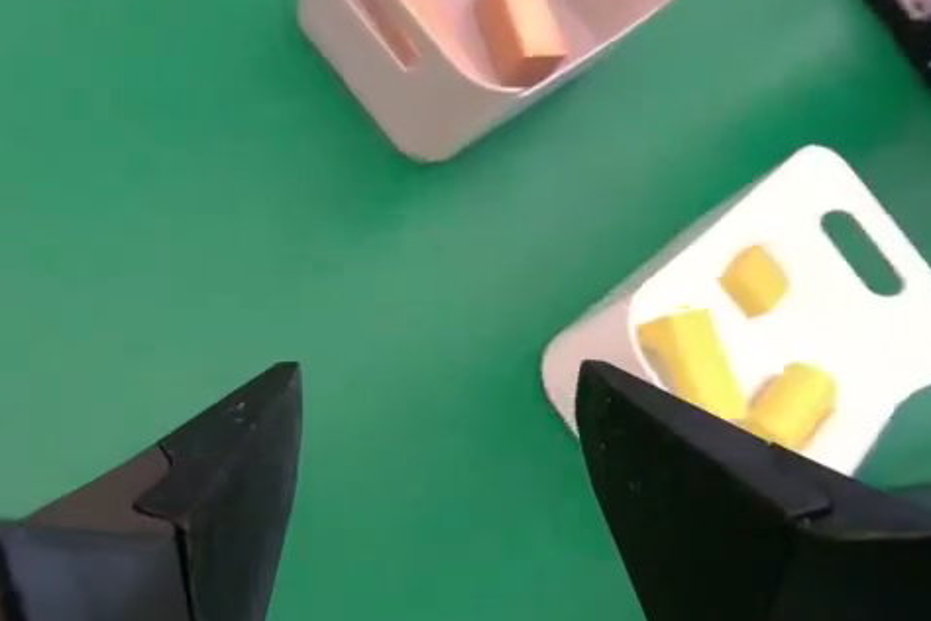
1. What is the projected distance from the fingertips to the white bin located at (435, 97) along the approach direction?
Close to 20.9 centimeters.
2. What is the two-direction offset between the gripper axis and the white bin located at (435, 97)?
The gripper should go 1.4 centimeters to the right and 3.9 centimeters up.
